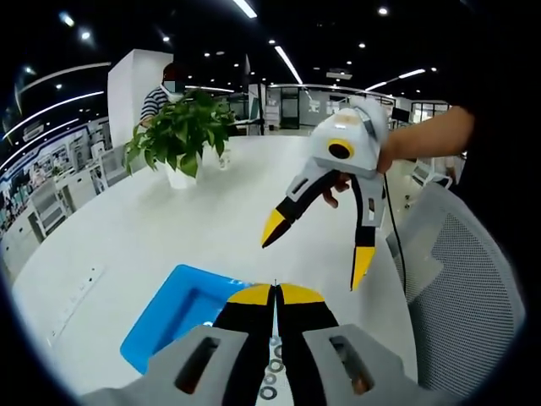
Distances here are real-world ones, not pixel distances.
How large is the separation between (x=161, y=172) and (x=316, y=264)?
0.866 meters

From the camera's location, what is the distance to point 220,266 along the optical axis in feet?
0.946

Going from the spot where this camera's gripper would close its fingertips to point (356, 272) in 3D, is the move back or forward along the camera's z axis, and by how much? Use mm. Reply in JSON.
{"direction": "forward", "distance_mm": 55}

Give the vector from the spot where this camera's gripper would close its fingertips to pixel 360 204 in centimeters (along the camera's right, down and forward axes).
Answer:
(9.5, -5.8, 7.3)

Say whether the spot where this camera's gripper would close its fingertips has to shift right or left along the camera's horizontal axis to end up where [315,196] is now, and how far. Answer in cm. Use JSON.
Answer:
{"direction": "right", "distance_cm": 4.9}

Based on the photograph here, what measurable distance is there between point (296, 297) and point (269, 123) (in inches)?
260.54

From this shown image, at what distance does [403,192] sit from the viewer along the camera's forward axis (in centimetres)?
235.0

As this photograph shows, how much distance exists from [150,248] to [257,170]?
511 millimetres

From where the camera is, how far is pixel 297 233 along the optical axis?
1.217 feet

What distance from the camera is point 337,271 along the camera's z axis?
0.275 m

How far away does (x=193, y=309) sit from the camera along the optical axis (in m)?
0.206

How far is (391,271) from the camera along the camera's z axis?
0.254m

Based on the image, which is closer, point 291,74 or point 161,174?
point 161,174

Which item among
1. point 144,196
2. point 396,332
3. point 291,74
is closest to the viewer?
point 396,332

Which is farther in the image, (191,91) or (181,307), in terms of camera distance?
(191,91)

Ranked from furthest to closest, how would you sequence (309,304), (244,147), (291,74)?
1. (291,74)
2. (244,147)
3. (309,304)

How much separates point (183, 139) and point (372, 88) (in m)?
6.733

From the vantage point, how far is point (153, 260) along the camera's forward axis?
0.932 ft

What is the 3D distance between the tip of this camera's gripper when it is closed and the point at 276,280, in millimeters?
162

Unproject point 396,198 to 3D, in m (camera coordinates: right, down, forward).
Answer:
(1.799, -0.080, 2.184)

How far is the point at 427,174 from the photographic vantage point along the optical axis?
152.0 cm

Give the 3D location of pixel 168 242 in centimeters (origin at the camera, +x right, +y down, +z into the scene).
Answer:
(-23.3, 8.5, 33.8)

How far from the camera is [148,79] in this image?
1.940 metres

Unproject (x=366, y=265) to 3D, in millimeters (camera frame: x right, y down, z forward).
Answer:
(101, 67, 170)

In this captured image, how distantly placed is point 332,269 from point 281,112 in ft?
21.414

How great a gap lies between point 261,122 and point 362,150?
1869 mm

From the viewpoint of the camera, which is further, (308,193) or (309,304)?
(308,193)
